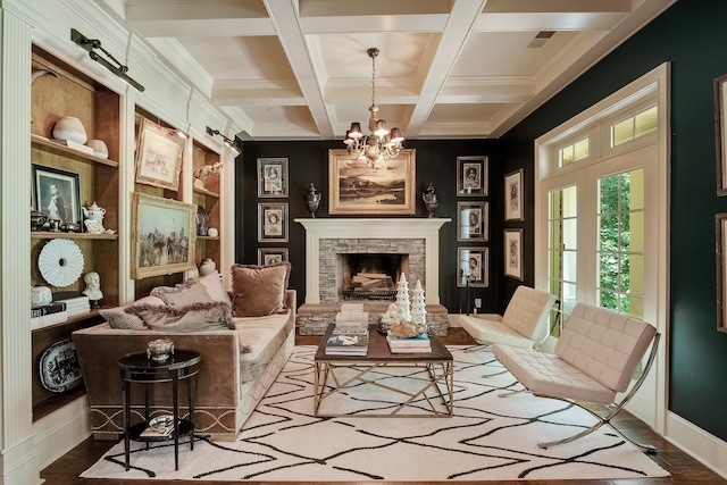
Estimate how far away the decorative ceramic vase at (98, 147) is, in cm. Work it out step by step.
Opposite edges: (92, 139), (107, 159)
Real span ≈ 18.9 cm
Apparent span = √((107 - 92)² + (159 - 139)²) = 25 px
Focal length ≈ 400 px
Distance from the camera = focal length × real span / apparent span = 400 × 18.9 / 25 = 302.4 cm
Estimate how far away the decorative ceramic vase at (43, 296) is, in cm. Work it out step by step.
Opposite edges: (30, 296), (52, 296)
Real span ≈ 13.8 cm
Apparent span = 52 - 30 = 22 px
Distance from the camera = focal length × real span / apparent span = 400 × 13.8 / 22 = 250.9 cm
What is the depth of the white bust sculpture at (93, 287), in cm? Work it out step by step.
Opposite edges: (89, 272), (96, 308)
Real span ≈ 28.2 cm
Apparent span = √((96 - 89)² + (308 - 272)²) = 37 px
Distance from the camera = focal length × real span / apparent span = 400 × 28.2 / 37 = 304.9 cm
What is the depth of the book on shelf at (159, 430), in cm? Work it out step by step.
Opposite edges: (140, 434), (171, 434)
Real span ≈ 19.3 cm
Apparent span = 171 - 140 = 31 px
Distance from the camera = focal length × real span / apparent span = 400 × 19.3 / 31 = 249.0 cm
